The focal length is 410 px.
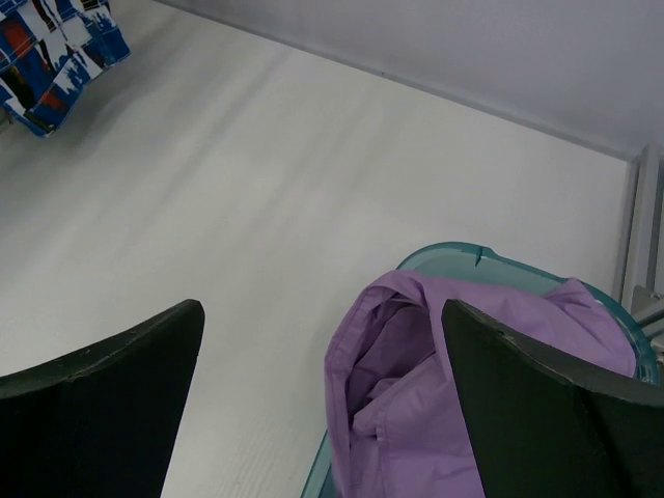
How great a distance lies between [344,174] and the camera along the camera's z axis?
57.0 cm

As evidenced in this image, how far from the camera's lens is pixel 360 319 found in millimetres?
297

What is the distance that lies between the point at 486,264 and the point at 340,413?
0.701 ft

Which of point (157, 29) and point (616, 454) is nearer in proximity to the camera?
point (616, 454)

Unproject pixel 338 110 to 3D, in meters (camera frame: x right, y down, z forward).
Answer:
(0.011, -0.221, 0.632)

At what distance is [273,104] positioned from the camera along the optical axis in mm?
638

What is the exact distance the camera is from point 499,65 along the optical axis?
59.5cm

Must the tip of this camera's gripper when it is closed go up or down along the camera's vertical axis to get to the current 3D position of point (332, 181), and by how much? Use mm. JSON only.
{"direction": "up", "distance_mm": 119}

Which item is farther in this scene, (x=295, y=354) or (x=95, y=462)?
(x=295, y=354)

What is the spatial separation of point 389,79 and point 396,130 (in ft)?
0.409

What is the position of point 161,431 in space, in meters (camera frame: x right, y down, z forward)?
(-0.047, 0.050, 0.112)

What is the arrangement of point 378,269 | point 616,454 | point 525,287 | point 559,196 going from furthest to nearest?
point 559,196 > point 378,269 > point 525,287 > point 616,454

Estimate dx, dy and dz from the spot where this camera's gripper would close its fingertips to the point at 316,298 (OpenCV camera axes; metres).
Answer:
(-0.014, 0.034, 0.332)

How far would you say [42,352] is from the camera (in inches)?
17.65

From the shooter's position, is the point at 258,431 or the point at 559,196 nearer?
the point at 258,431

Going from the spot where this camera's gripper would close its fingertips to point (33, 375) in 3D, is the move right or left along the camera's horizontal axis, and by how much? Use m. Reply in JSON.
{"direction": "left", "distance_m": 0.055}

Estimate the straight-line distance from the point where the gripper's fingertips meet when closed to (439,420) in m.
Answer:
0.184

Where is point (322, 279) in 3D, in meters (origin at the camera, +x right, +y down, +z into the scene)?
(-0.012, 0.033, 0.493)

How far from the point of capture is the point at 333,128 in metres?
0.613

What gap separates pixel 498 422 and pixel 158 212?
52.5 cm

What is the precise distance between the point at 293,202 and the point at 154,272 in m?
0.196

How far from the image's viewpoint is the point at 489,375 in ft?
0.356

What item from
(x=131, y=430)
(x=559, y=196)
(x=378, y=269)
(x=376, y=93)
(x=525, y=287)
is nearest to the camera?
(x=131, y=430)

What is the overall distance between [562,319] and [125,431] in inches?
13.12

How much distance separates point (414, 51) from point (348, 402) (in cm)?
55.4

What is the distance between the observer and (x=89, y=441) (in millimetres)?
78

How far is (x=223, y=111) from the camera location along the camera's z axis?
0.631m
